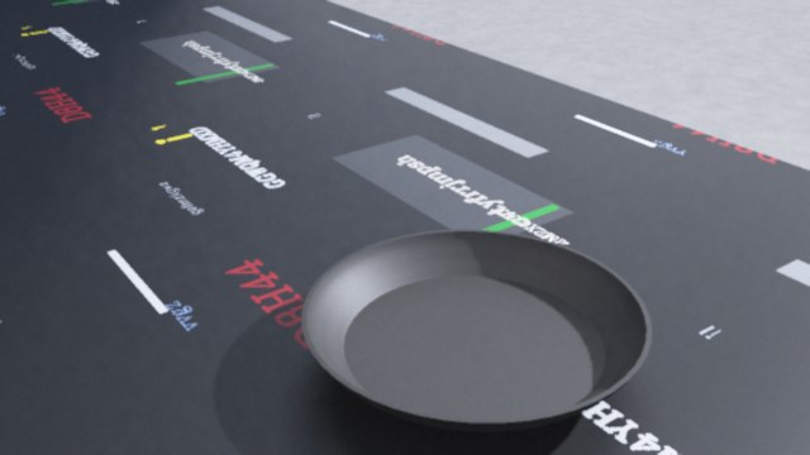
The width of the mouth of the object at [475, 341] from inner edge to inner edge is 0.111 metres.
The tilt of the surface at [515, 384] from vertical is 90°.
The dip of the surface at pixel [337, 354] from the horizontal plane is 41°.
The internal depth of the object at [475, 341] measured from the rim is 0.013 metres.
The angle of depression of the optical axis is 28°.
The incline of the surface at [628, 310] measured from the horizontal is 53°.
